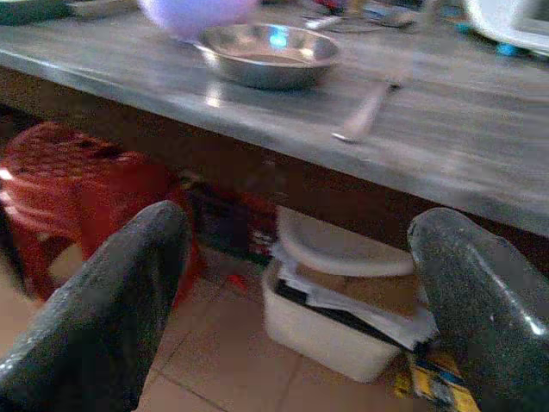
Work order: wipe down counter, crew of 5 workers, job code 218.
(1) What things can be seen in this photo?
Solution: A counter, metal bowl, utensil, red plastic stools, white bin, tiled floor
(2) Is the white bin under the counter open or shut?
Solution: Open
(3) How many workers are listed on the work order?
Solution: 5 workers
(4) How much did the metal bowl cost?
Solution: Can't tell from the photo
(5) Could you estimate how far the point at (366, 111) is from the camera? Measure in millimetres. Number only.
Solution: 295
